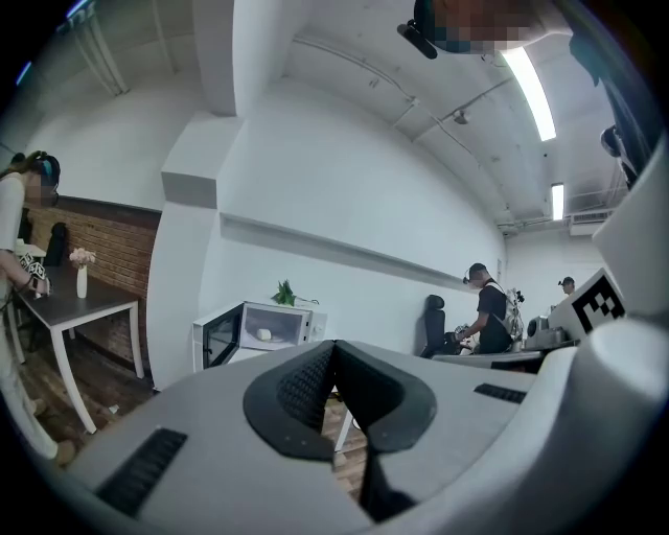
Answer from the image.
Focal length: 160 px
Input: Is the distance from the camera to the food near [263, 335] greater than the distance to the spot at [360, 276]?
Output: no
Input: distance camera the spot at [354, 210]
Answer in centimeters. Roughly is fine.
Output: ~122 cm
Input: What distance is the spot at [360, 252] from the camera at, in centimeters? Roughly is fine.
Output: ~139 cm
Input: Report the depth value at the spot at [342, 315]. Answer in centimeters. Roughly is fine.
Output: ~131 cm
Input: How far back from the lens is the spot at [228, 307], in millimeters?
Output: ~526 mm
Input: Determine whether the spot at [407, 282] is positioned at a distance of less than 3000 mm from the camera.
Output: yes
